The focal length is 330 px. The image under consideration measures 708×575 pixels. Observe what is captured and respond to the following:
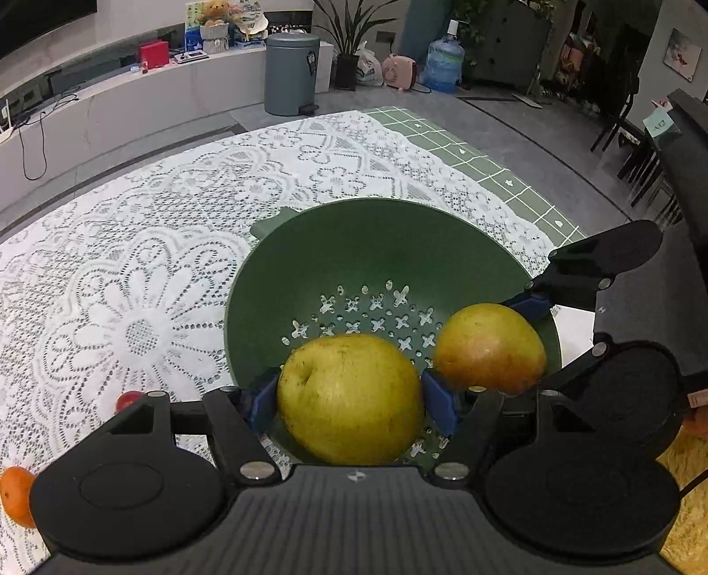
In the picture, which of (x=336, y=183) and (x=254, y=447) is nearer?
(x=254, y=447)

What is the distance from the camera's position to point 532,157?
62.17 inches

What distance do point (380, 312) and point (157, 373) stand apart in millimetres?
185

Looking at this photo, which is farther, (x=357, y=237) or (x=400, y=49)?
(x=400, y=49)

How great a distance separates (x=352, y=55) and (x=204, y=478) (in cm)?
209.7

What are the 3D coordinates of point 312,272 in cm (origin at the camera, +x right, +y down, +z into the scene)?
(-3.0, -1.1, 23.7)

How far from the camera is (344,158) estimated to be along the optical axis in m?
0.424

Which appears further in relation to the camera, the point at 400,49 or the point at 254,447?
the point at 400,49

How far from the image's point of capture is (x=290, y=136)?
45.0 centimetres

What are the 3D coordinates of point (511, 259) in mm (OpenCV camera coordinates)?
(112, -21, 216)

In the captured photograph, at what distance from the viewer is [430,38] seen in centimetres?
197.1

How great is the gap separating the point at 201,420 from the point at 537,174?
1802mm

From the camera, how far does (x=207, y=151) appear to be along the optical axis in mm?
405

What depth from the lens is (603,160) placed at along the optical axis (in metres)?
2.018

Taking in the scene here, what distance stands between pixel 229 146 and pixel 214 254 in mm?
218

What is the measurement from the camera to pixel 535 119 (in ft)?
7.127

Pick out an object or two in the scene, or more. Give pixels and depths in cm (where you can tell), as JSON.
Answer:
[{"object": "green colander", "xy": [354, 238], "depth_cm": 24.3}, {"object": "red fruit", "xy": [128, 398]}, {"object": "yellow-red pear", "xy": [489, 350], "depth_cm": 15.8}, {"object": "yellow-green pear", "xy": [349, 398], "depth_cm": 11.4}, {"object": "grey bin", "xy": [292, 71], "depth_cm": 124.2}]

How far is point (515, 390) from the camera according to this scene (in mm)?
152
